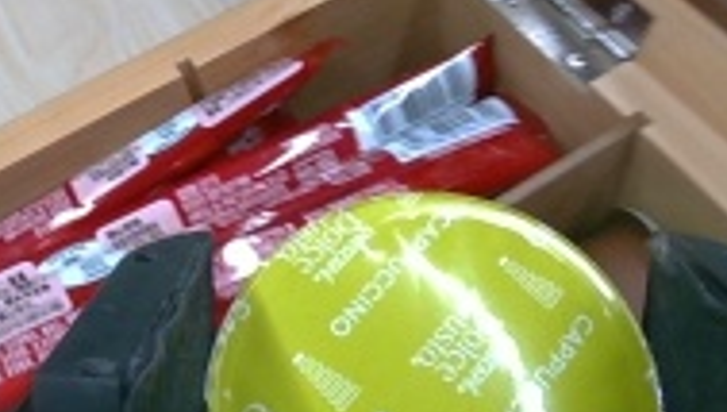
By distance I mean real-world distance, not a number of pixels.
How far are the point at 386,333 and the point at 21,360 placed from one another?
0.090m

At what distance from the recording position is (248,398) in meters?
0.081

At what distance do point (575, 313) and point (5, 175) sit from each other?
135mm

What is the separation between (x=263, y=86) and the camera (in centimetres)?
17.7

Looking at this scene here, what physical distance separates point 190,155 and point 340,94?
5.3 cm

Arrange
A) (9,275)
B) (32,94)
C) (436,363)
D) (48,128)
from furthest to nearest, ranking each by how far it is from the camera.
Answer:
1. (32,94)
2. (48,128)
3. (9,275)
4. (436,363)

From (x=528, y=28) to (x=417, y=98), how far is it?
0.095 ft

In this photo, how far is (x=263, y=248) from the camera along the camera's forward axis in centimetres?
16.3

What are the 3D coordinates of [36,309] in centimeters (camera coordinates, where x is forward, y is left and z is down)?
(15.1, 6.0, 1.9)

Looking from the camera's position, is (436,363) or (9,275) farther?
(9,275)

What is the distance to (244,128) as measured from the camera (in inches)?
7.07

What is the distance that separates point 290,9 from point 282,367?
0.128 m

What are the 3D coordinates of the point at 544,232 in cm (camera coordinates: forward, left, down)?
(9.0, -1.9, 0.3)

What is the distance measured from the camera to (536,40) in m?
0.187

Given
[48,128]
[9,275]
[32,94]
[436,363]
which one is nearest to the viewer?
[436,363]

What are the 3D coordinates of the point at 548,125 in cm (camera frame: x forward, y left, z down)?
(19.3, -4.2, -1.8)

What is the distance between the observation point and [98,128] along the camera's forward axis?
0.596ft

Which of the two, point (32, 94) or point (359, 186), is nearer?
point (359, 186)

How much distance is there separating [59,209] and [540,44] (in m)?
0.109

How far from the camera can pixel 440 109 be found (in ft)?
0.637

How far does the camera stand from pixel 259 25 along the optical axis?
192 mm

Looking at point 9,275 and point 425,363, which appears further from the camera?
point 9,275

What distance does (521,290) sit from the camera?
85 mm
